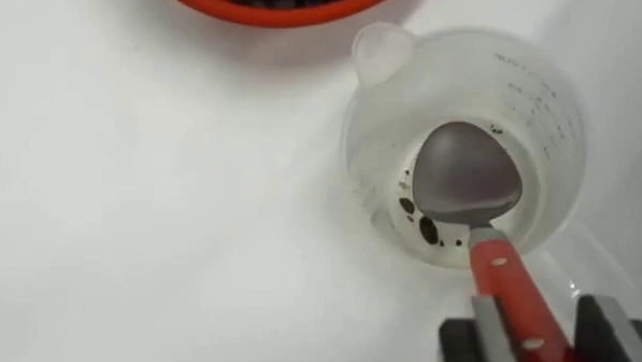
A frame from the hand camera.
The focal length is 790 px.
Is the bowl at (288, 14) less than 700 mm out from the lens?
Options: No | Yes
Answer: Yes
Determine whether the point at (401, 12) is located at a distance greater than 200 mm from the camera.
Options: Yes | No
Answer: Yes
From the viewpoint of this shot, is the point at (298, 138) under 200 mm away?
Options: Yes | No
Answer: No
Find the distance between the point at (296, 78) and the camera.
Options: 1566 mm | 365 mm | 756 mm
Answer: 365 mm
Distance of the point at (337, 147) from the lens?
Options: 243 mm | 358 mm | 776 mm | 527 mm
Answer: 358 mm
